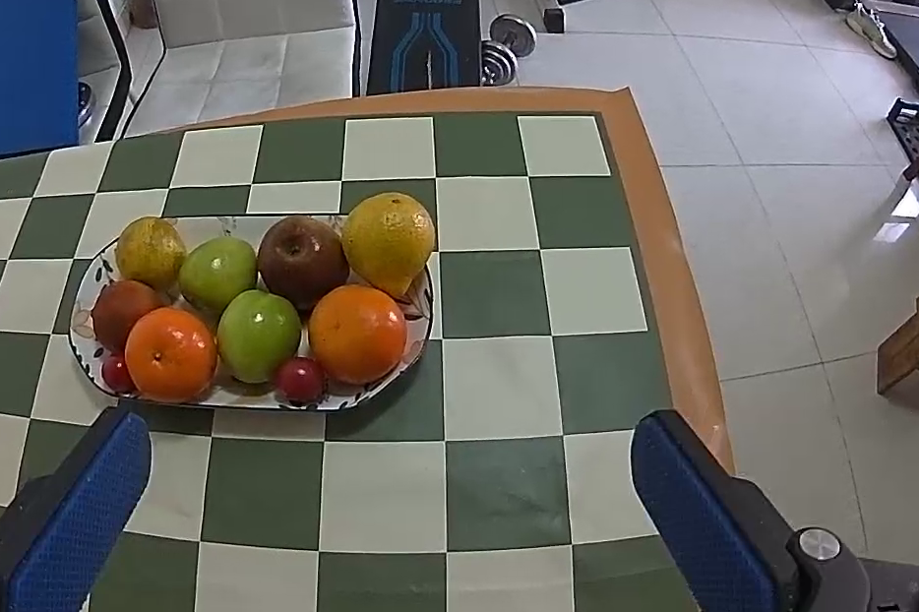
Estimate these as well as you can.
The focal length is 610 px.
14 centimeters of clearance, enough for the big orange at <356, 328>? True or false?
True
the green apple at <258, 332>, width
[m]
0.06 meters or so.
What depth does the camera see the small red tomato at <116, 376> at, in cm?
It's roughly 39 centimeters from the lens.
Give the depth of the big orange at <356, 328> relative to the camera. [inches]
I'd estimate 15 inches.
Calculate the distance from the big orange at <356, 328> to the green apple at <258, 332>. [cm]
Roughly 7 centimeters in a straight line.
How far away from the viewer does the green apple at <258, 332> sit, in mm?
Around 387 millimeters.
